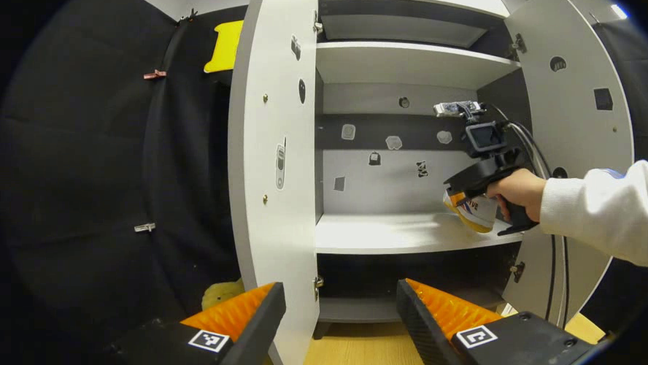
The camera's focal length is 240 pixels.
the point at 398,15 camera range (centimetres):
43
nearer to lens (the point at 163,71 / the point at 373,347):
point at 373,347
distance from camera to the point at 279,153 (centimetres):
23
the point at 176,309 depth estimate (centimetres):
76
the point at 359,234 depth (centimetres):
48
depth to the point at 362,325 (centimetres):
52
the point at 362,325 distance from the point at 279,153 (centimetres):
57
